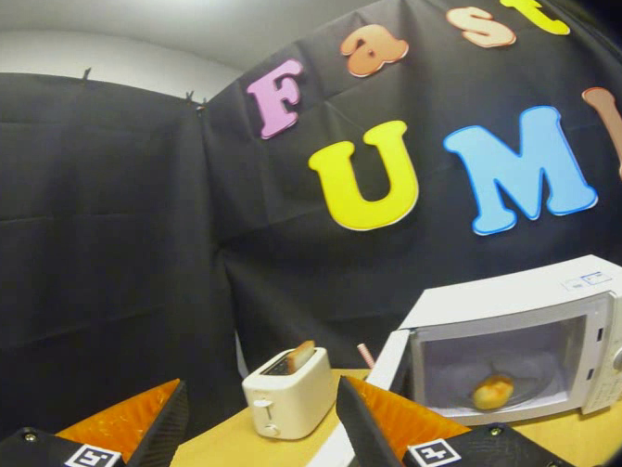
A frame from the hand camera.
depth of the white toaster near (289, 393):
17.3 inches
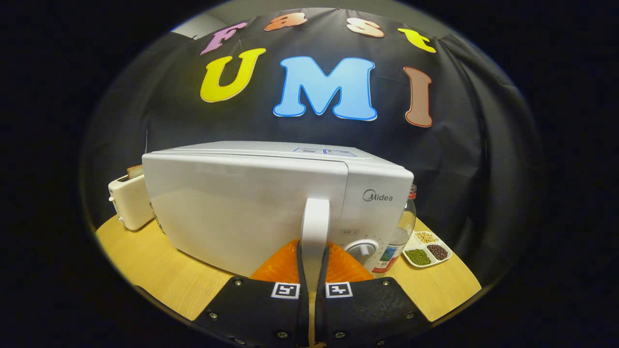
depth of the round dial near (361, 250):
5.5 inches
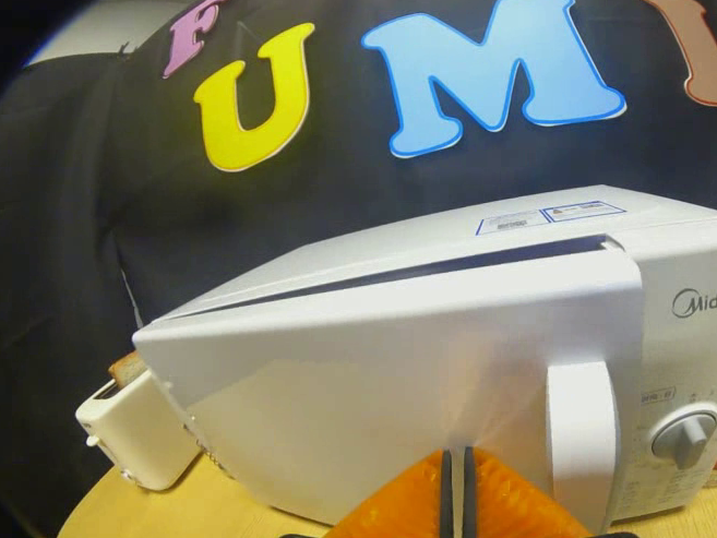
depth of the white microwave near (700, 310):
3.1 inches
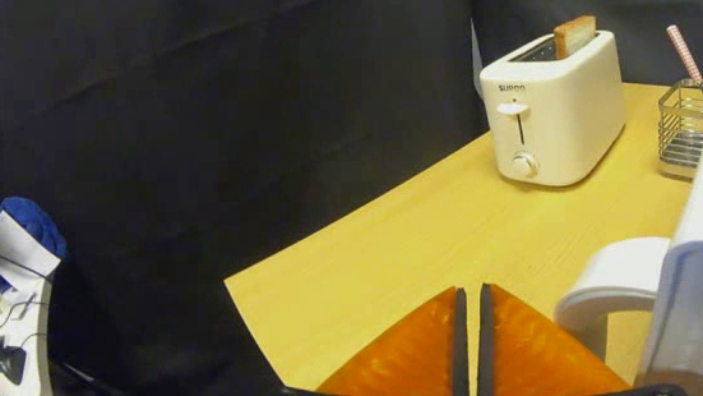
depth of the wooden table near (438, 236):
18.3 inches
